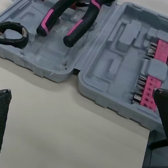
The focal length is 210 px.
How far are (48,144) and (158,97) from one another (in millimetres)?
123

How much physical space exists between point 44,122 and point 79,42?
0.399 ft

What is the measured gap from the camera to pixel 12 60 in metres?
0.243

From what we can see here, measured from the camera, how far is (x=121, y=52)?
273mm

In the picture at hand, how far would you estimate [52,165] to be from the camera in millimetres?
182

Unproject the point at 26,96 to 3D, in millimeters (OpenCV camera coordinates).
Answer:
(-60, 13, 218)

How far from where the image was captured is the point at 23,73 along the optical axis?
0.769 feet

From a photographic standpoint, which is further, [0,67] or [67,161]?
[0,67]

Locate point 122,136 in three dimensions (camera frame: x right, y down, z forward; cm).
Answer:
(3.7, 5.1, 21.2)

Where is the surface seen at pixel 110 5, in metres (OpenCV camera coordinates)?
(0.041, -0.125, 0.335)

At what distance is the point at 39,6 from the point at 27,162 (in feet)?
0.734

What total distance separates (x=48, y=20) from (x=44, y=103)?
0.332 feet

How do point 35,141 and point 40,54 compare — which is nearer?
point 35,141

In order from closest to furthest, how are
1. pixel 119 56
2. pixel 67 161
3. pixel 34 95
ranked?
pixel 67 161, pixel 34 95, pixel 119 56

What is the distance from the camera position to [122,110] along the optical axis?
0.215 meters

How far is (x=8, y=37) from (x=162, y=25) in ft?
0.756

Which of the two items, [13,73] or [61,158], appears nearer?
[61,158]

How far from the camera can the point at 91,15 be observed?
0.241 metres

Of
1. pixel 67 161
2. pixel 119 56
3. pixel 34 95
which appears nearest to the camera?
pixel 67 161

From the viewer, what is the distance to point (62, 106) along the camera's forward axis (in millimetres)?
219

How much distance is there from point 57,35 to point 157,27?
162 mm

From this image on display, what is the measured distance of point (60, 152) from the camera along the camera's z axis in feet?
0.622

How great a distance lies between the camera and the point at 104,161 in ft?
0.636
